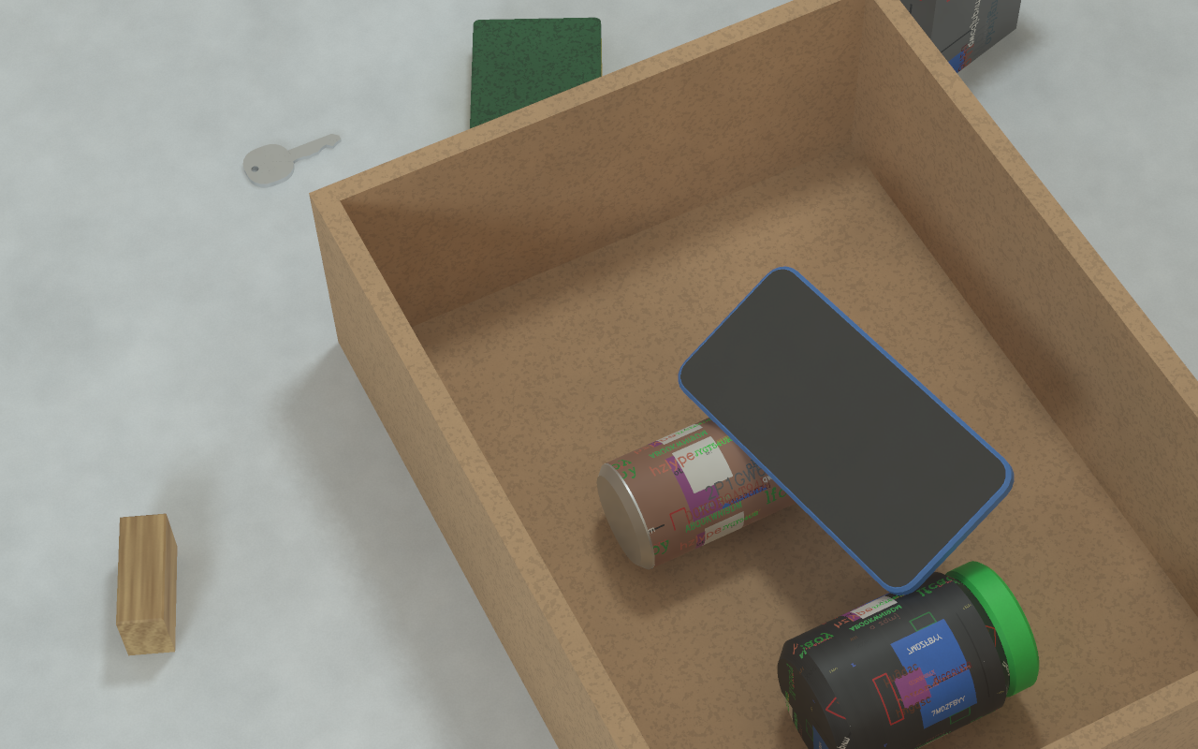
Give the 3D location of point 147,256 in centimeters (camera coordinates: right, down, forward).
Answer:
(-23.2, -6.1, 123.4)

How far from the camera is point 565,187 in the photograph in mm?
1173

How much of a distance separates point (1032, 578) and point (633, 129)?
28.6cm

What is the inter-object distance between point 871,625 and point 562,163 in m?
0.28

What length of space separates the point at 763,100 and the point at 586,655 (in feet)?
1.15

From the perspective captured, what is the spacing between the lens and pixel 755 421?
1.09 metres

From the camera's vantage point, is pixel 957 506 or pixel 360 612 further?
pixel 360 612

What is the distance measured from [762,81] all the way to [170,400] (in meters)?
0.33

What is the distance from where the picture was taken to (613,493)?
1.09 meters

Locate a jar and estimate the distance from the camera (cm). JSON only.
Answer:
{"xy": [910, 664], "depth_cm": 101.9}

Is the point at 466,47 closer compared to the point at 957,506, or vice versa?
the point at 957,506

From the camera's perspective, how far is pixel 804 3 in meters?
1.16

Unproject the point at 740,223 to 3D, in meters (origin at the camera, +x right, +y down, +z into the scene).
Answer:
(0.073, -0.078, 1.233)

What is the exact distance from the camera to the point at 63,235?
4.077 feet

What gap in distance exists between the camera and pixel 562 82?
1.26m

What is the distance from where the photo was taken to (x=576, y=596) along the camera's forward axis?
1.11 m

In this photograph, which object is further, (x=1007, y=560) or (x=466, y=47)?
(x=466, y=47)

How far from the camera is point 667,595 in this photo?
1113mm

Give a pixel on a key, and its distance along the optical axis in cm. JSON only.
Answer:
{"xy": [282, 160], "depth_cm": 126.3}
